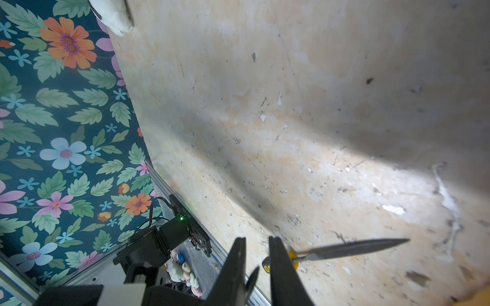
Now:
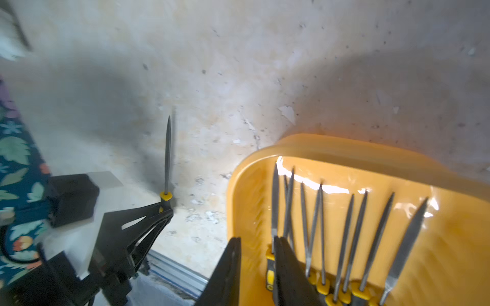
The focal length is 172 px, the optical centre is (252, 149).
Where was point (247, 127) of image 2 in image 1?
[444, 203]
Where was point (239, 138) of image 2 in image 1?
[407, 209]
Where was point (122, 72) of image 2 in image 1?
[219, 59]
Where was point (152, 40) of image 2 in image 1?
[277, 13]
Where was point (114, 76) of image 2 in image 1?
[208, 63]
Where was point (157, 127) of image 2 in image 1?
[251, 139]
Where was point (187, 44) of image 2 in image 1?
[353, 23]
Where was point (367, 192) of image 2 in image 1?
out of view
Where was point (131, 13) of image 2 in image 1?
out of view
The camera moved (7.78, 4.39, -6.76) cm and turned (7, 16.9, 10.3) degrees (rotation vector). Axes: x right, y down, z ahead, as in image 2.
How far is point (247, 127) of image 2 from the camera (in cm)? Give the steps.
In image 1: (444, 203)
Lens distortion: small
Corrected for the turn = (444, 203) rotated by (-7, -16.9, -10.3) degrees = (366, 187)
Shift in x = 366 - 247 = 119 px
Pixels from centre = 366 - 252 = 114 px
Depth = (focal length * move right - pixels from centre * move ahead) / shift = (172 * 7.78 - 114 * (-6.76)) / 119 = (1338.16 - (-770.64)) / 119 = 2108.8 / 119 = 17.7 cm
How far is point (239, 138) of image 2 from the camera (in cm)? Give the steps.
In image 1: (407, 209)
Lens distortion: small
Corrected for the turn = (407, 209) rotated by (-7, -16.9, -10.3) degrees = (344, 199)
Shift in x = 344 - 239 = 105 px
Pixels from centre = 344 - 252 = 92 px
Depth = (focal length * move right - pixels from centre * move ahead) / shift = (172 * 7.78 - 92 * (-6.76)) / 105 = (1338.16 - (-621.92)) / 105 = 1960.08 / 105 = 18.7 cm
